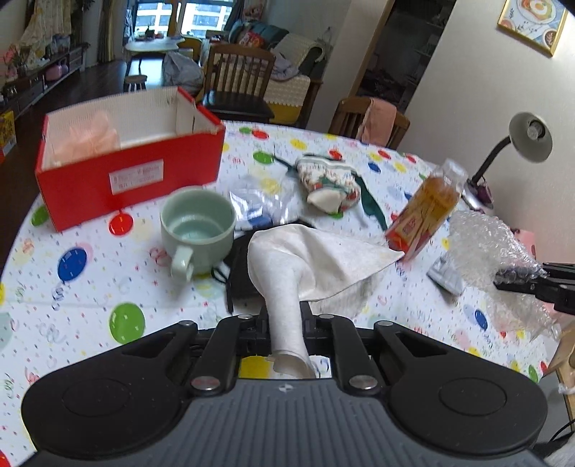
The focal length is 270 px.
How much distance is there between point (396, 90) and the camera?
2984 millimetres

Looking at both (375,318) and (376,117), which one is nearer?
(375,318)

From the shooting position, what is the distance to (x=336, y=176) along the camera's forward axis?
18.96 inches

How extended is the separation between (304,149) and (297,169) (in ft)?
0.410

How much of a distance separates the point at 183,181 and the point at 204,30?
4.782 metres

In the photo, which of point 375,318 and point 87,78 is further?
point 87,78

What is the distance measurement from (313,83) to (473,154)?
1.393 m

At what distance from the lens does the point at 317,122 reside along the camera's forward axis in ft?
7.108

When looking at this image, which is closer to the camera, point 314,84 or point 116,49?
point 314,84

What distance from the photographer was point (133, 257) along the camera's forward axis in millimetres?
301

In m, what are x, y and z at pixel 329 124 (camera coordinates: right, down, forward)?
(0.393, -1.021, 2.210)

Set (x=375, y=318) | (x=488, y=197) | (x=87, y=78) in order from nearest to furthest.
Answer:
1. (x=375, y=318)
2. (x=488, y=197)
3. (x=87, y=78)

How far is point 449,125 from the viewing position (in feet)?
3.123

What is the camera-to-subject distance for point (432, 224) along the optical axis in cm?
36.8

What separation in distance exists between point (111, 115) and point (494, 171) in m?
1.192

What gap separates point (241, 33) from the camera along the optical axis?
2969 mm

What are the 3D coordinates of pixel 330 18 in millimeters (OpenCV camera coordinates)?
(378, -1841, 1647)

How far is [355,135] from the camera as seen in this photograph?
3.914 feet

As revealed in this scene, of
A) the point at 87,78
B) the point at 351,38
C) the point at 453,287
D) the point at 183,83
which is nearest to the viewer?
the point at 453,287

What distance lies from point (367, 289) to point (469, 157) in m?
0.932

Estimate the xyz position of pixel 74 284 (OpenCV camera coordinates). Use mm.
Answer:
(-253, 53, 249)

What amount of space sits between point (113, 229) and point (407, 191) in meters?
0.624

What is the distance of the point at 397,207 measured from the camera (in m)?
0.546
